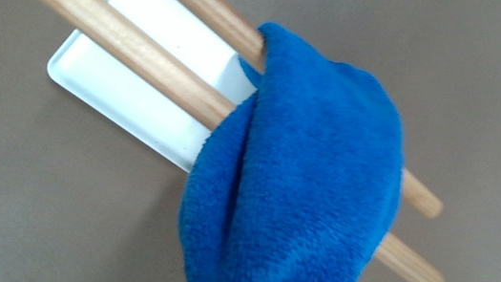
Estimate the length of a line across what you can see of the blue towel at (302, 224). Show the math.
Real size ≈ 6.7 cm
Endpoints: (192, 171), (371, 257)
Size in pixels = √((371 - 192)² + (257 - 171)²) = 199 px
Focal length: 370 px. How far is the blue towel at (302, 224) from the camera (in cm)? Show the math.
Distance from the camera = focal length × real size / size in pixels = 370 × 6.7 / 199 = 12.5 cm
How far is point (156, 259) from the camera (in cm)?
27.2
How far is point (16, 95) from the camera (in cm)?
23.9
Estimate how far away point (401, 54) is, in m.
0.329
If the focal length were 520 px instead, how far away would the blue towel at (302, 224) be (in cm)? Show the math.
Distance from the camera = focal length × real size / size in pixels = 520 × 6.7 / 199 = 17.5 cm
